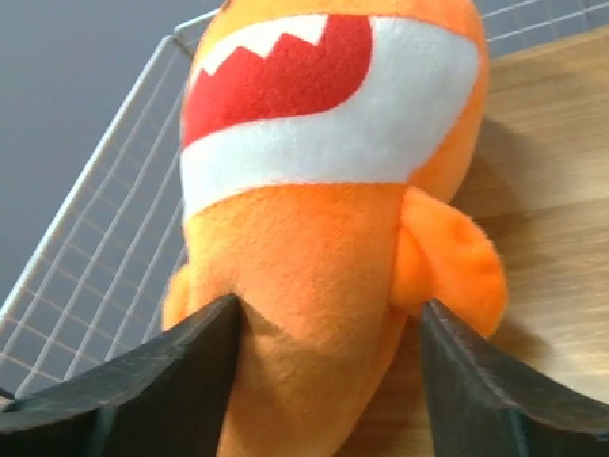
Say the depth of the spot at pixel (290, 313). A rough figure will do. 14 cm
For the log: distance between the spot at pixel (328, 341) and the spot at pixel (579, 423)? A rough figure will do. 8 cm
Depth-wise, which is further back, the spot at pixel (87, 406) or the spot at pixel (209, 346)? The spot at pixel (209, 346)
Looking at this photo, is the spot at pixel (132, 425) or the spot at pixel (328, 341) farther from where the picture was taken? The spot at pixel (328, 341)
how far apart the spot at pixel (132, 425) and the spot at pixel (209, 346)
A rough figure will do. 4 cm
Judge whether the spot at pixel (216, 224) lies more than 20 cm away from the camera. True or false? False
